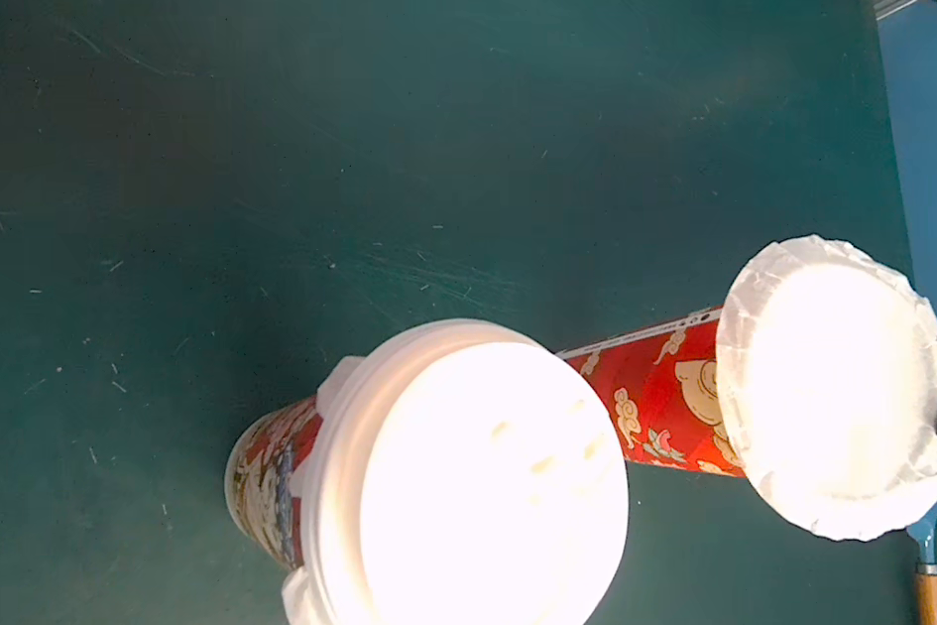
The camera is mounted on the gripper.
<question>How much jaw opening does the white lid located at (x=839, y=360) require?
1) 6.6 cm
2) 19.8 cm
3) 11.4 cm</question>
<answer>3) 11.4 cm</answer>
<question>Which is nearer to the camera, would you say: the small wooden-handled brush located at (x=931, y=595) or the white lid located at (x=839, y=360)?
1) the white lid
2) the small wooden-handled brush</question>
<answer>1) the white lid</answer>
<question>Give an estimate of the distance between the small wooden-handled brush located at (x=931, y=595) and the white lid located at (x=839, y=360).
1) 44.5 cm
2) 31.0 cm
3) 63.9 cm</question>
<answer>1) 44.5 cm</answer>
